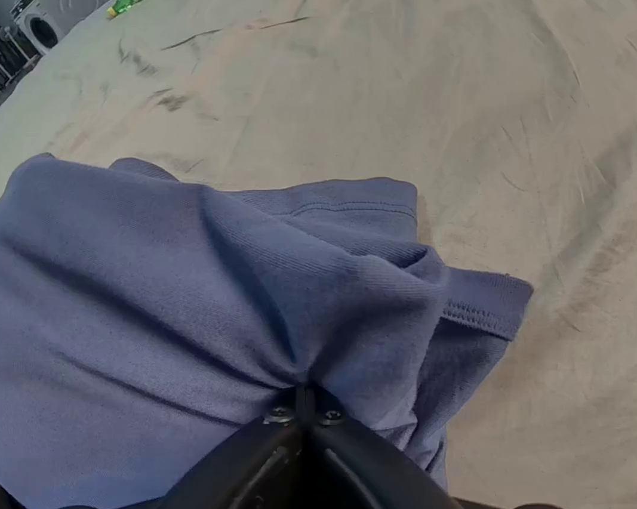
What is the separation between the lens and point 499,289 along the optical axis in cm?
10.6

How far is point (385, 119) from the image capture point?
0.540ft

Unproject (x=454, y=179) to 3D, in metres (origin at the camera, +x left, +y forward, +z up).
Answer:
(-0.059, 0.138, 0.032)

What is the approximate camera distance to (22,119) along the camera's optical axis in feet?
1.36

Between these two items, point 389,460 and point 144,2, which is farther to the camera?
point 144,2

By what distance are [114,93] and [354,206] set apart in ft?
1.01

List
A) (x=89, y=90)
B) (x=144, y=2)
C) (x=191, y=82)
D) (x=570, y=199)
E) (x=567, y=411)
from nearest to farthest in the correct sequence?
1. (x=567, y=411)
2. (x=570, y=199)
3. (x=191, y=82)
4. (x=89, y=90)
5. (x=144, y=2)

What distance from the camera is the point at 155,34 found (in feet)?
1.14

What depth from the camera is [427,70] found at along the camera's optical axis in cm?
17.5

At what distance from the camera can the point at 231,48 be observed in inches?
9.89

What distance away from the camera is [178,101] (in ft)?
0.75

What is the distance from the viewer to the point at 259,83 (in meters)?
0.21

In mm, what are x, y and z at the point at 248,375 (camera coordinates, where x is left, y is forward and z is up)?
(22, 103, -39)

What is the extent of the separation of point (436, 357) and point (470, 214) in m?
0.06

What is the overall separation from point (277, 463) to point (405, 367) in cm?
4.6

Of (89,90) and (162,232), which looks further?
(89,90)

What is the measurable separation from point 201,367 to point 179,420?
2.3cm

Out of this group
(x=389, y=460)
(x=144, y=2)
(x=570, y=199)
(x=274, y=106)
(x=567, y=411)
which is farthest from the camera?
(x=144, y=2)

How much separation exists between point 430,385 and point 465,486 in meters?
0.04

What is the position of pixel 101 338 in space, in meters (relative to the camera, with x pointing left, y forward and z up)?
(0.079, 0.105, -0.031)

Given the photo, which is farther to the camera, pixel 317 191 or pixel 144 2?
pixel 144 2

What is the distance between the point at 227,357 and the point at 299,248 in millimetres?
41

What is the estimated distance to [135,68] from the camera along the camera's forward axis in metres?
0.30
